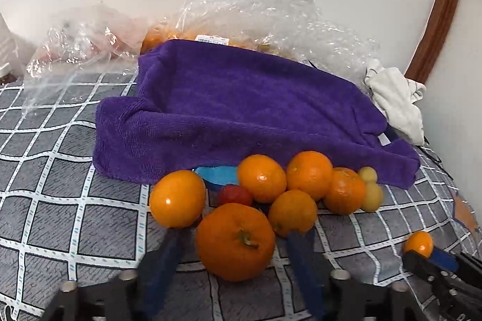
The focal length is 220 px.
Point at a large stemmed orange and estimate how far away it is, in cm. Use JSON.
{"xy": [235, 242], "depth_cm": 9.6}
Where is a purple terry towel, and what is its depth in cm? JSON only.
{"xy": [237, 109], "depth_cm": 22.2}
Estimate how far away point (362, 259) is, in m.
0.138
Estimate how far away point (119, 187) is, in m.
0.132
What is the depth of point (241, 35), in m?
0.343
